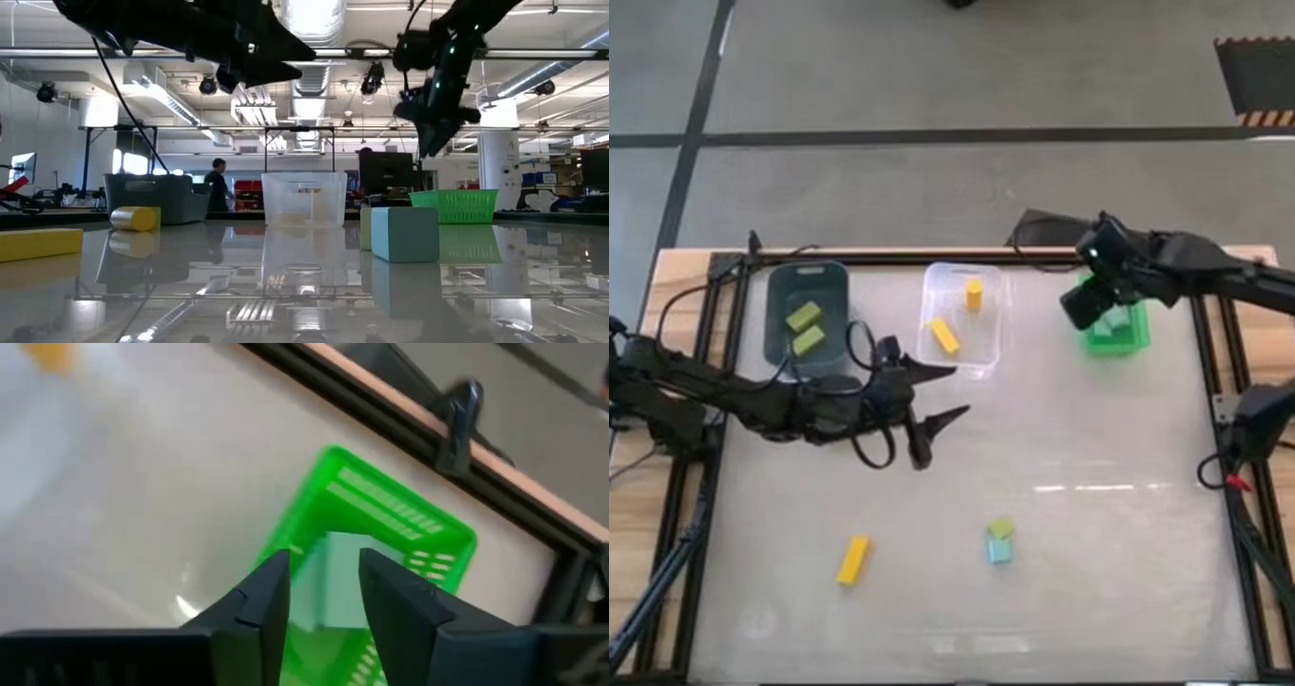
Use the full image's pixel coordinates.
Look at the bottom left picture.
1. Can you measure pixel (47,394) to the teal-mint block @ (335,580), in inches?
roughly 9.8 inches
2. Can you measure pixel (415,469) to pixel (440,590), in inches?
roughly 8.4 inches
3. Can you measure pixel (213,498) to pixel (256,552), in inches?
roughly 2.1 inches
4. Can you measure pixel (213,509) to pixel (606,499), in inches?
roughly 58.3 inches
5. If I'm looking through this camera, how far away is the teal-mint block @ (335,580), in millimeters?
215 millimeters or so.
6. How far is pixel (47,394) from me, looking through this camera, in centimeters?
Looks like 22.4 centimeters.
